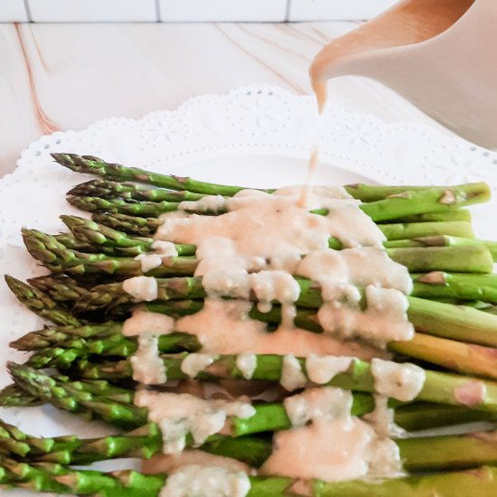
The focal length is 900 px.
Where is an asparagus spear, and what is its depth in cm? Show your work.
Location: (225, 190)
Edge pixels: (55, 157), (485, 197)
Apparent span = √((485 - 55)² + (197 - 157)²) = 432 px
Actual span ≈ 17.5 cm
Distance = focal length · actual span / apparent span = 900 · 17.5 / 432 = 36.5 cm
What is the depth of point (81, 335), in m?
0.31
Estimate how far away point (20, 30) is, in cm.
48.4
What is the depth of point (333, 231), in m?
0.34
